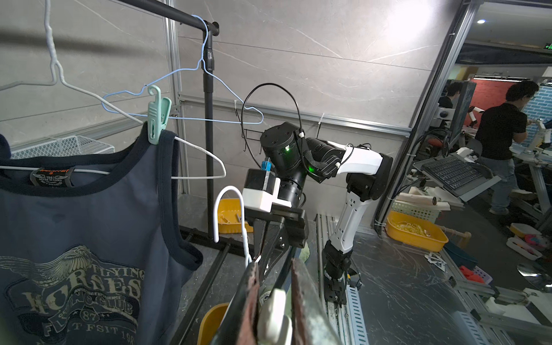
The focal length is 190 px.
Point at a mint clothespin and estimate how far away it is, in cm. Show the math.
Position in the image: (158, 107)
Edge pixels: (159, 89), (159, 138)
Span in the image = 138 - 89 = 49 px
True span: about 6.2 cm
Depth = focal length * true span / span in the image = 190 * 6.2 / 49 = 24.0 cm
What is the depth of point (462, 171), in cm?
78.9
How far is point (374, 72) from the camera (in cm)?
72.7
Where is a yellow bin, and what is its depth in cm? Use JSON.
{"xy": [434, 242], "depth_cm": 84.9}
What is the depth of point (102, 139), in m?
0.58
